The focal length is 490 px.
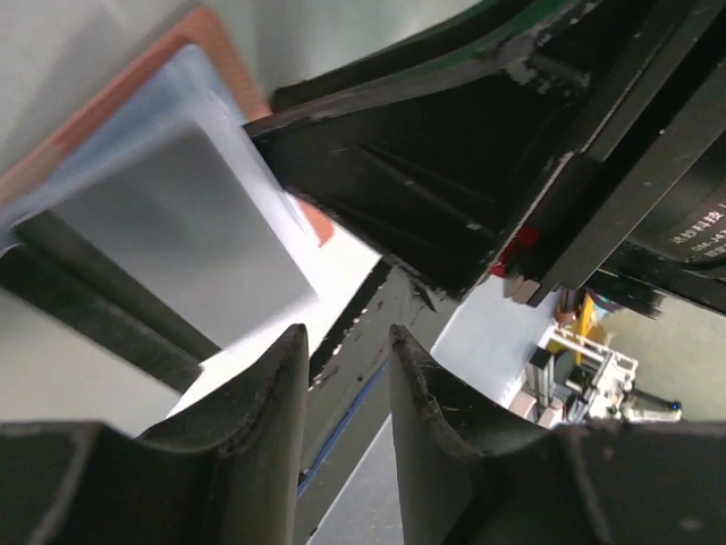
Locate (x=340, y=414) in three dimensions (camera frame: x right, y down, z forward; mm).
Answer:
(-14, 91, 311)

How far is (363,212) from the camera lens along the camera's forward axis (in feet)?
0.483

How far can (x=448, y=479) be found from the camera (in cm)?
5.5

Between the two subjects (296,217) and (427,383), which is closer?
(427,383)

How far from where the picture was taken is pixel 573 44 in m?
0.101

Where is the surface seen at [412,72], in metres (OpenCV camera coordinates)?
(0.012, -0.050, 0.121)

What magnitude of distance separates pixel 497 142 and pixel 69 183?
111 millimetres

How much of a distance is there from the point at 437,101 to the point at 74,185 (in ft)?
0.317

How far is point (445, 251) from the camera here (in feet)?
0.458

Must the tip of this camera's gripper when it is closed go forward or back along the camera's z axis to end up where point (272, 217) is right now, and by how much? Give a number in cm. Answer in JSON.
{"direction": "forward", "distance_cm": 3.6}

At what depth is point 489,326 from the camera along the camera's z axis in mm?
500

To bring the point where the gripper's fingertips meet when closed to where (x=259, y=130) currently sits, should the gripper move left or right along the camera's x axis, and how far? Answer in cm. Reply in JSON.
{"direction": "left", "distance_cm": 2.6}

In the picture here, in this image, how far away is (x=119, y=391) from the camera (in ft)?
0.524

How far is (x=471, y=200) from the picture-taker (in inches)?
5.19

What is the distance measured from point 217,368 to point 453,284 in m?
0.108

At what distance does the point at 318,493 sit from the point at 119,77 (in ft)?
0.934

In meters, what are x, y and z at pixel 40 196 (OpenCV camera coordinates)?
(-0.082, -0.019, 0.122)

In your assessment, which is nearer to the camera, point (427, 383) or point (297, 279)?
point (427, 383)

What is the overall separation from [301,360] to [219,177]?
0.074 meters

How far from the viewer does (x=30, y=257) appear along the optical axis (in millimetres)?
122

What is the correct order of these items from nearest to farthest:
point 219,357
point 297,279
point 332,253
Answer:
1. point 219,357
2. point 297,279
3. point 332,253

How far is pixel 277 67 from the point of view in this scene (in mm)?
167

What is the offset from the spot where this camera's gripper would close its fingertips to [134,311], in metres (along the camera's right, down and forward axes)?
(-0.068, -0.006, 0.004)

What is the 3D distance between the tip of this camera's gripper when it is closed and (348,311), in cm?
12.2

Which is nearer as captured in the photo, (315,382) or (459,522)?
(459,522)

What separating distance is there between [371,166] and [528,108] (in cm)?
4.4

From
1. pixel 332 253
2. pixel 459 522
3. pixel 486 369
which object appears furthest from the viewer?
pixel 486 369
